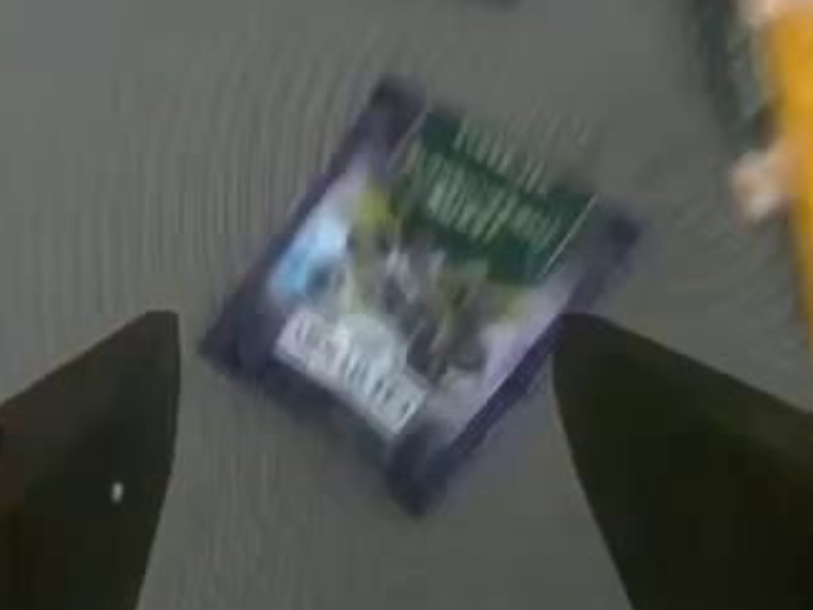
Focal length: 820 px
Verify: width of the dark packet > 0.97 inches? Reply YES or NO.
YES.
